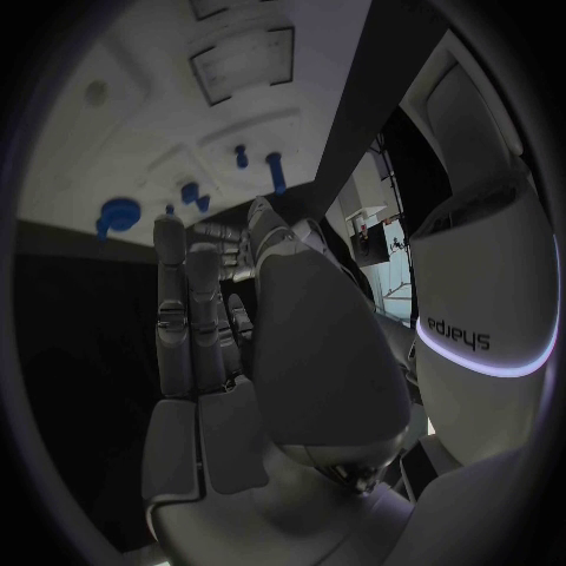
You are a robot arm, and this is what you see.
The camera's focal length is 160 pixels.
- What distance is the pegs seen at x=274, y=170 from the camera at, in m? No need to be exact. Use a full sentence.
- The pegs seen at x=274, y=170 appear at a camera distance of 0.18 m.
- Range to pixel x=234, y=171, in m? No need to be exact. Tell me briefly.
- Measured from the camera, pixel x=234, y=171 is 0.19 m away.
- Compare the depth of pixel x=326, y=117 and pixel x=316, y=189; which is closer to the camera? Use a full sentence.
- When pixel x=326, y=117 and pixel x=316, y=189 are compared by distance to the camera, the closer is pixel x=326, y=117.
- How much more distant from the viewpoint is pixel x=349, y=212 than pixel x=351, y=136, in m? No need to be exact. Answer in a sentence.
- The distance from the camera to pixel x=349, y=212 minus the distance to pixel x=351, y=136 comes out to 1.25 m.
